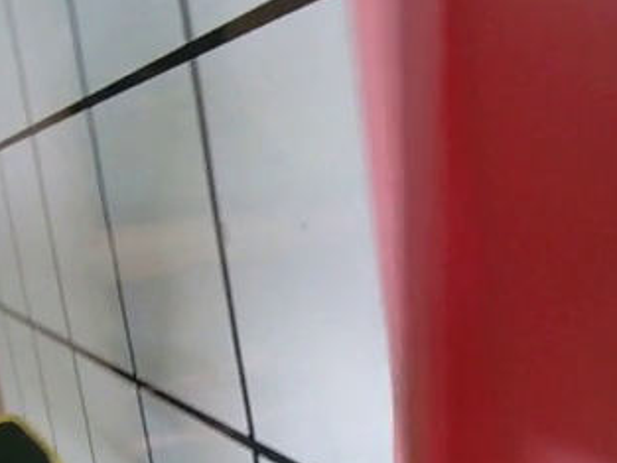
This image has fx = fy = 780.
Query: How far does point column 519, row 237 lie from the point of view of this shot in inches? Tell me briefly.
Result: Around 4.1 in.
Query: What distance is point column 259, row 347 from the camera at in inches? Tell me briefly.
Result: Estimated at 7.4 in.
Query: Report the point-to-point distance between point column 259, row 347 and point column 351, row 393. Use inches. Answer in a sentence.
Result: I get 1.6 in.
